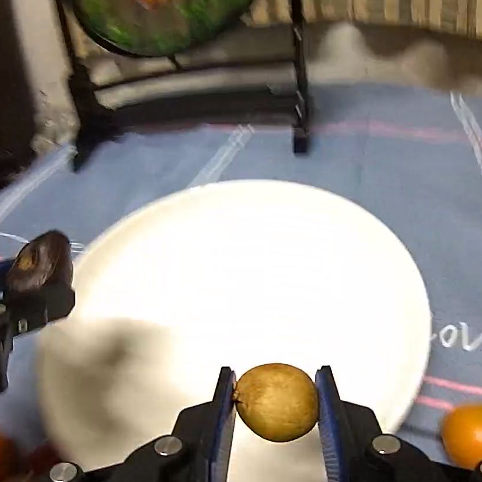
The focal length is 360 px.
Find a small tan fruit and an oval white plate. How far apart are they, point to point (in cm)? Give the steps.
Small tan fruit: pixel (275, 397), depth ≈ 10.1 cm
Oval white plate: pixel (245, 273), depth ≈ 26.3 cm
Difference in the image plane ≈ 4.8 cm
Depth difference = 26.3 - 10.1 = 16.2 cm
Total distance = √(difference in the image plane² + depth difference²) = √(4.8² + 16.2²) = 16.9 cm
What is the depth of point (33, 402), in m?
0.206
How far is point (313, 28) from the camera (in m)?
0.834
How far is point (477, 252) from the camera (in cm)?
25.3
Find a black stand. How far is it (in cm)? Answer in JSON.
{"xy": [248, 102], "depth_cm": 43.0}
